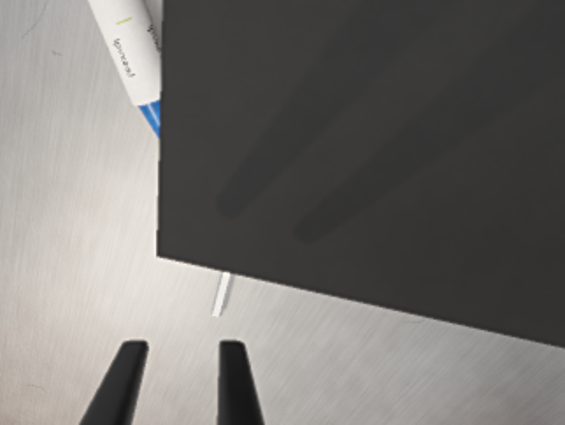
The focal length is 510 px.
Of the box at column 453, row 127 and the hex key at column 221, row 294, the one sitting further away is the hex key.
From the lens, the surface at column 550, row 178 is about 11.4 centimetres away.
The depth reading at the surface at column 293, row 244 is 13.1 centimetres.
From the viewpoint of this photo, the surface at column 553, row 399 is 22.7 centimetres away.
